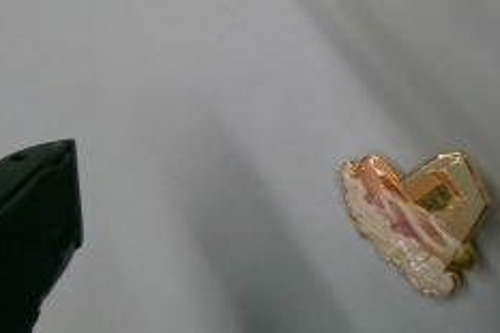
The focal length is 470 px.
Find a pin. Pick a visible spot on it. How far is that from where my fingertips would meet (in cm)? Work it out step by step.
Where the fingertips would meet: pixel (291, 147), depth ≈ 11.2 cm
Pin: pixel (417, 211), depth ≈ 11.1 cm
Forward = object depth − fingertip depth = 11.1 − 11.2 = -0.1 cm
Right of the fingertips ≈ 3.0 cm
Down from the fingertips ≈ 1.5 cm
Straight-line distance = √(forward² + right² + down²) = √((-0.1)² + 3.0² + 1.5²) = 3.4 cm
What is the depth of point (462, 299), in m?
0.11
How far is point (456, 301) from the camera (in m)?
0.11
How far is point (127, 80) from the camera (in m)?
0.16
